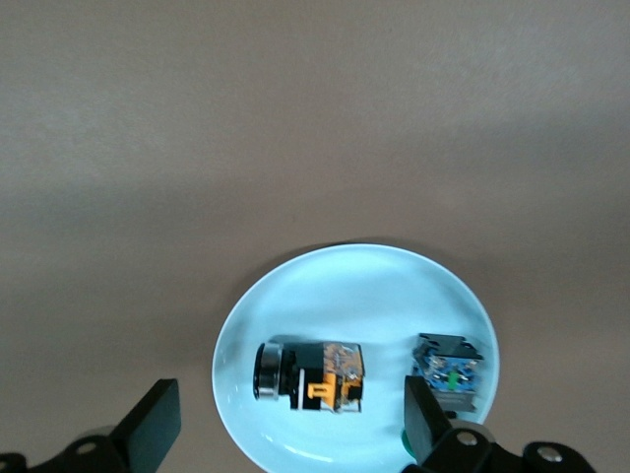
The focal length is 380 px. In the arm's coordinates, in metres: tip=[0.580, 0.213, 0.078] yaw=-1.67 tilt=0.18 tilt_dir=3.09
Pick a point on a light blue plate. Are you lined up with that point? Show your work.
Light blue plate: pixel (372, 296)
Where the gripper would land: (300, 302)
Gap right in the picture ≈ 0.046 m
Gap up in the picture ≈ 0.004 m
Picture right, in the arm's axes = (cos(yaw), sin(yaw)) = (cos(-1.67), sin(-1.67)) = (-0.099, -0.995)
Picture up, in the arm's axes = (-sin(yaw), cos(yaw)) = (0.995, -0.099)
Move = gap right · picture right + gap up · picture up = 0.046 · (-0.099, -0.995) + 0.004 · (0.995, -0.099) = (-0.001, -0.046) m
New position = tip + move = (0.580, 0.213) + (-0.001, -0.046) = (0.579, 0.167) m
Distance to move = √((-0.001)² + (-0.046)²) = 0.046 m
Lined up (within 0.02 m)? 0.046 ≥ 0.02, so no
